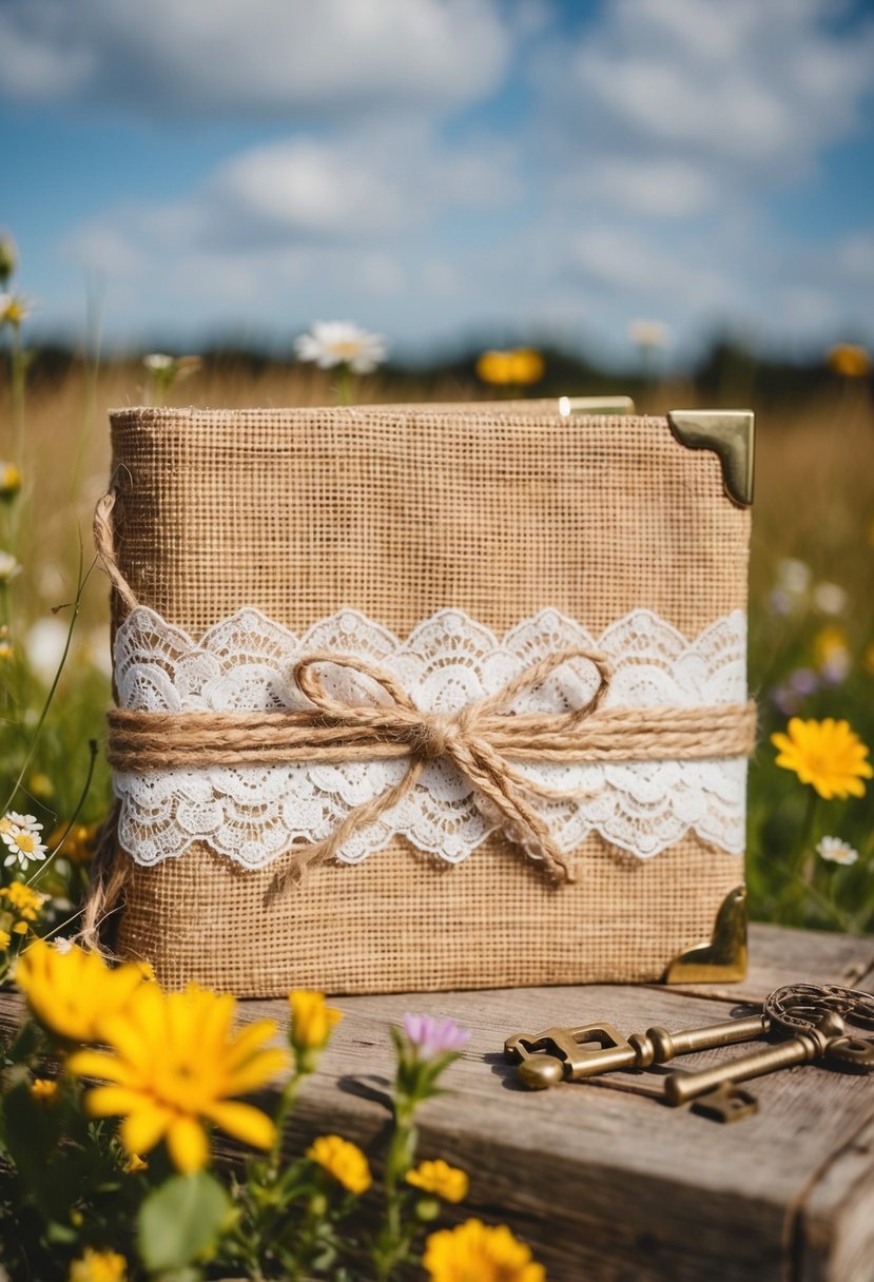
Q1. I want to know how far the brass corner protector at (x=718, y=948) is from the camera.
A1. 55.2 centimetres.

Q2. Calculate the distance from the burlap fabric cover at (x=404, y=567) to the vintage skeleton key at (x=614, y=1049).
A2. 15.9 centimetres.

Q3. Determine whether the burlap wedding album at (x=428, y=694) is located at a distance greater than 38 centimetres from the camera. Write 1 for yes and 0 for no.
A3. 1

Q4. How far does the camera sit from the spot at (x=386, y=648)?
A4. 52.1 centimetres.

Q5. I'd like the distance from the camera to the vintage skeleton key at (x=614, y=1049).
A5. 47.6 centimetres.

Q6. In three-dimensional space, how far apart are the brass corner protector at (x=718, y=948) and the burlap wedding album at (x=428, y=694)?
A6. 13.2 centimetres.

Q7. Tell me how far it is between the spot at (x=386, y=648) and the spot at (x=596, y=441).
A7. 9.4 centimetres.

Q8. From the camera, how far is the burlap fabric cover at (x=404, y=567)?
A8. 52.1 centimetres.

